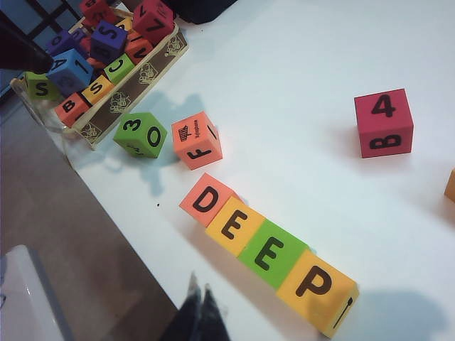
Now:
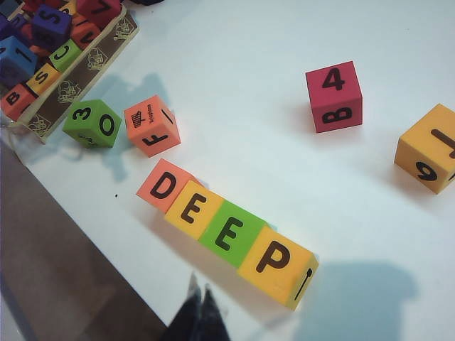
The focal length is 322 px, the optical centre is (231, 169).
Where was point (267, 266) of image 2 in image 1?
[307, 290]
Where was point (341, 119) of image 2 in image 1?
[390, 146]
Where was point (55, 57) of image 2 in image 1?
[110, 69]
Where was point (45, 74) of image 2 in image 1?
[100, 86]
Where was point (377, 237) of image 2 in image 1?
[423, 271]
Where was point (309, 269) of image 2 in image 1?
[350, 298]
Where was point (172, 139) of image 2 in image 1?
[215, 154]
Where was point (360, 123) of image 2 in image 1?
[410, 151]
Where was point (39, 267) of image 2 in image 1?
[72, 265]
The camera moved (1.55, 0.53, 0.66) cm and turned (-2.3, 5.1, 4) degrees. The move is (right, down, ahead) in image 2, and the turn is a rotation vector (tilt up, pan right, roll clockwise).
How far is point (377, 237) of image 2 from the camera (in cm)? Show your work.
Match in image 1: (423, 271)
Lens distortion: small
Corrected for the turn = (423, 271) rotated by (2.3, -5.1, -4) degrees = (390, 241)
Parallax in x = 390 - 377 = 13 px
Pixels from centre = 390 - 231 = 159 px
Depth = (focal length · move right - pixels from centre · move ahead) / parallax = (322 · 1.55 - 159 · 0.66) / 13 = (499.1 - 104.94) / 13 = 394.16 / 13 = 30.3 cm
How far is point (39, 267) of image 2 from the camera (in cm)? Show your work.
Match in image 1: (72, 265)
Lens distortion: small
Corrected for the turn = (72, 265) rotated by (2.3, -5.1, -4) degrees = (44, 268)
Parallax in x = 44 - 39 = 5 px, too small to triangulate
Depth by eye ≈ 137.7 cm
